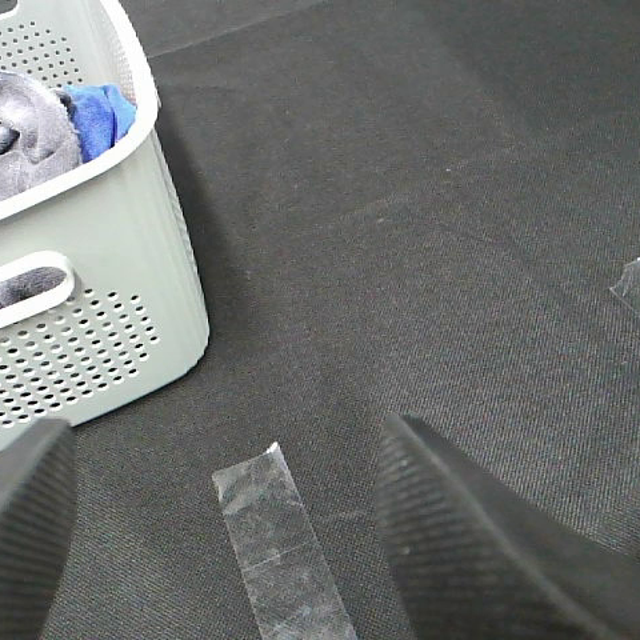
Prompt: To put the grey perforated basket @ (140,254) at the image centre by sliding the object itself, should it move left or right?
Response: right

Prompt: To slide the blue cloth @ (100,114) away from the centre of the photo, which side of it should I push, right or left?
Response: right

